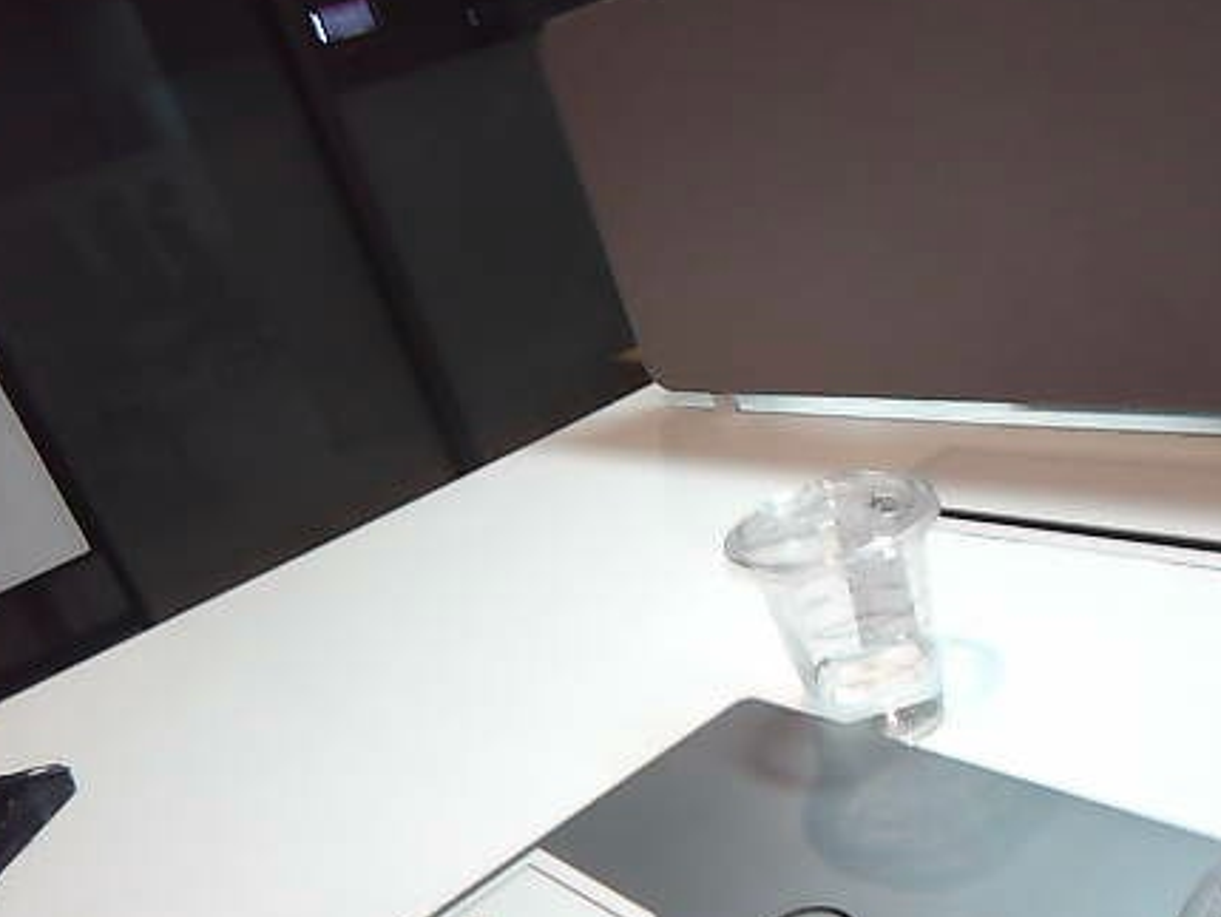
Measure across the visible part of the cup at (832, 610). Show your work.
Real size ≈ 10.7 cm
Opposite edges: (831, 478), (834, 717)
Size in the image = √((834 - 831)² + (717 - 478)²) = 239 px
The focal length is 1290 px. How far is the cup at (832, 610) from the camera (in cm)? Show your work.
Distance = focal length × real size / size in the image = 1290 × 10.7 / 239 = 57.8 cm
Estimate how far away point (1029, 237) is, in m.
0.808
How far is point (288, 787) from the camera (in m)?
0.737
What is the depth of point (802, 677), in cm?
58.6
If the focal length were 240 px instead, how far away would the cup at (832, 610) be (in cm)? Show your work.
Distance = focal length × real size / size in the image = 240 × 10.7 / 239 = 10.7 cm
